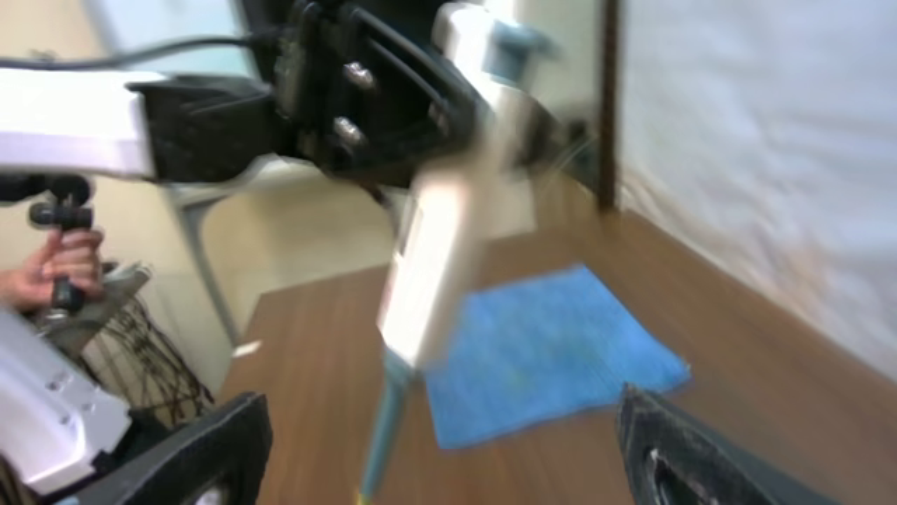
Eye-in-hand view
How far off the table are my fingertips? 35.1 cm.
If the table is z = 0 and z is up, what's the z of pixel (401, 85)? 40.2 cm.
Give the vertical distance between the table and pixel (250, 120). 39.3 cm.
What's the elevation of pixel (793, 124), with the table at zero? 23.8 cm.
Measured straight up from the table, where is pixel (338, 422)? 0.0 cm.
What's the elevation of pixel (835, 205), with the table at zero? 16.0 cm.
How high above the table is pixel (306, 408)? 0.0 cm.
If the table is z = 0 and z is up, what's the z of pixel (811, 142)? 22.3 cm.
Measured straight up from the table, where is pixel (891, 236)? 14.7 cm.
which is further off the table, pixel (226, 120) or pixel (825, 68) Pixel (226, 120).
